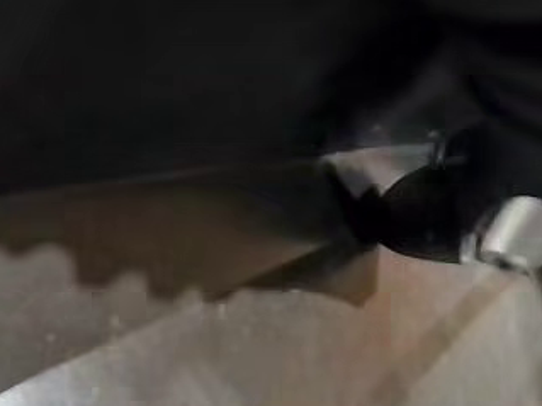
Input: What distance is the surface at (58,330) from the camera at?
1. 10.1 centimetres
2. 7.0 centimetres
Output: 2.
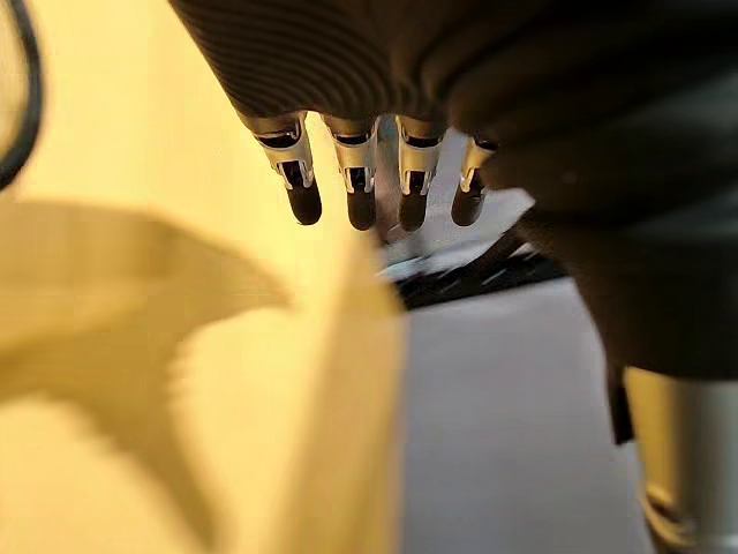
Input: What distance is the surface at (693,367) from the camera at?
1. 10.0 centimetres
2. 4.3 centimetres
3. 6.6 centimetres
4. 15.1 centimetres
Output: 3.
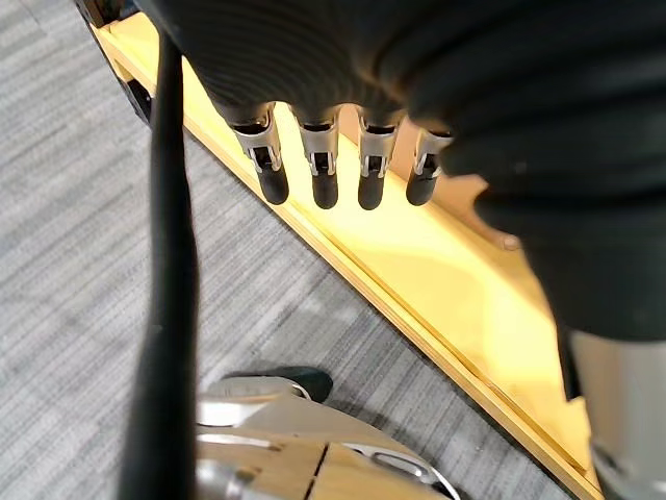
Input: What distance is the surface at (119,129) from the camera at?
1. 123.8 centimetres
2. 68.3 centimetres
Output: 2.
